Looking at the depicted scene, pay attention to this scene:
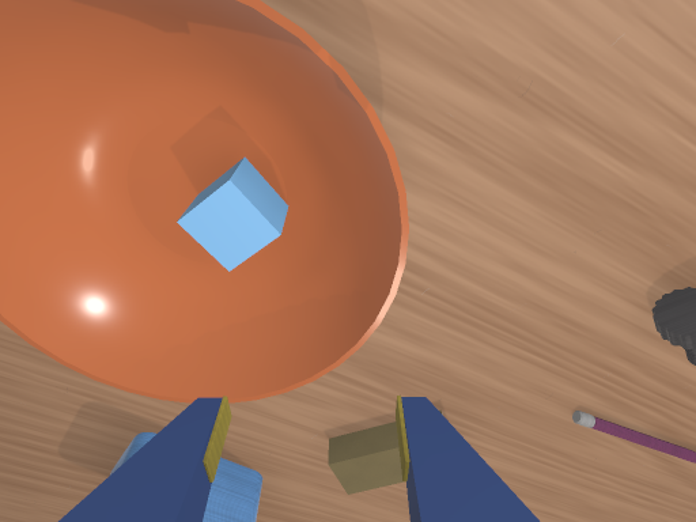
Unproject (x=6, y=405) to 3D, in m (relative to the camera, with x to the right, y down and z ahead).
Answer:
(-0.243, 0.103, 0.298)

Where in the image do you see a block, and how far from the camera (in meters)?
(235,215), 0.185 meters

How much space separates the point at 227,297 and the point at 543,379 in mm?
221

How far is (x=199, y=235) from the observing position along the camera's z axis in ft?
0.624

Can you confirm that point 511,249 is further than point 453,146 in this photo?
Yes

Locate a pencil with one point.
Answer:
(632, 435)

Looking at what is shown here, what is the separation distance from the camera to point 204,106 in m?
0.192

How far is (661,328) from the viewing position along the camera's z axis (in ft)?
0.796

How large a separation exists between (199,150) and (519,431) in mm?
299

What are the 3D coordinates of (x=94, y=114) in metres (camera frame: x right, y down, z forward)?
(-0.113, -0.065, 0.188)

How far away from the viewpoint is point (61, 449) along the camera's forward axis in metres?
0.324

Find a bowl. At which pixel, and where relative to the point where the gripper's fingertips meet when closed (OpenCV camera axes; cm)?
[144,151], offset (-8.9, -9.2, 9.1)

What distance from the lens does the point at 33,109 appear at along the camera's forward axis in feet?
0.567

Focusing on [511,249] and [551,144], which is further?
[511,249]

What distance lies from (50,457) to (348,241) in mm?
309

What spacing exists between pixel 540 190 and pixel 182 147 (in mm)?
183

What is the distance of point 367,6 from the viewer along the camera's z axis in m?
0.177

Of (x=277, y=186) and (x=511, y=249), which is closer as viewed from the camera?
(x=277, y=186)

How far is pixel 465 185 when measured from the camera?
219 millimetres

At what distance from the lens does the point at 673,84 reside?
195 mm
